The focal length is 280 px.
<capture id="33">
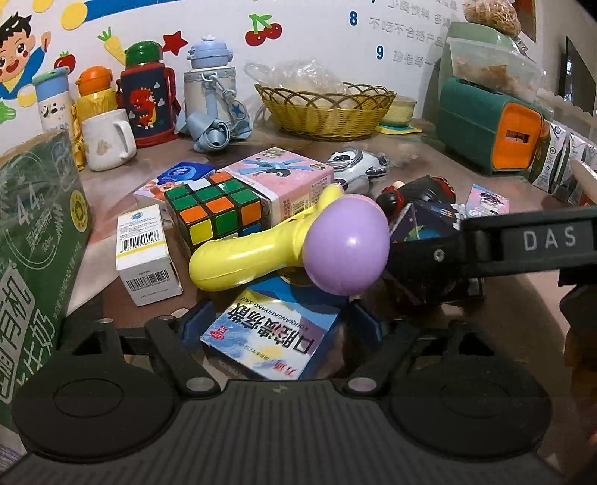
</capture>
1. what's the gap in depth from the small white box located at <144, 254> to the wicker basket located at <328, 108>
22.6 centimeters
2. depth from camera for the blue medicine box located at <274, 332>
11.6 centimeters
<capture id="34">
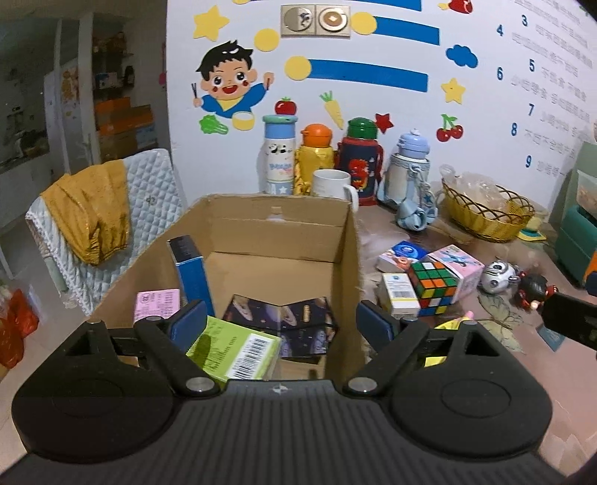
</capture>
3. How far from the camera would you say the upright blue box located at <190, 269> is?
24.3 centimeters
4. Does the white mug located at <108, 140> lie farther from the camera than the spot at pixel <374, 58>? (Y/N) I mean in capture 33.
N
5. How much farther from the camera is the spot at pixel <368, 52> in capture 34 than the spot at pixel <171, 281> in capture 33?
38.1 centimeters
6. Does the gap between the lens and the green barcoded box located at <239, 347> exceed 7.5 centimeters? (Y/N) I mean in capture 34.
Y
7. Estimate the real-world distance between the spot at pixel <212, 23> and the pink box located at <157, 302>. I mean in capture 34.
70.7 centimeters
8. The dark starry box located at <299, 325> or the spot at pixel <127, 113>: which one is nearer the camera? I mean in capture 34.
the dark starry box located at <299, 325>
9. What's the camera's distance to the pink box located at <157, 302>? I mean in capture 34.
23.2 centimeters
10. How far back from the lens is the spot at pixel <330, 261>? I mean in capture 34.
41.3 centimeters
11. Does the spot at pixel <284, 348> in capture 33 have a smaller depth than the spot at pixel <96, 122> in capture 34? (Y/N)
Y
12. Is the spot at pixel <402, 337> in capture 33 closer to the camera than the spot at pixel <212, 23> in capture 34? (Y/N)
Y
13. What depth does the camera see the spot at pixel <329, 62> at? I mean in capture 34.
57.3 centimeters
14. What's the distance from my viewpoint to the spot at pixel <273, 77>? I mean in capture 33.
38.2 centimeters
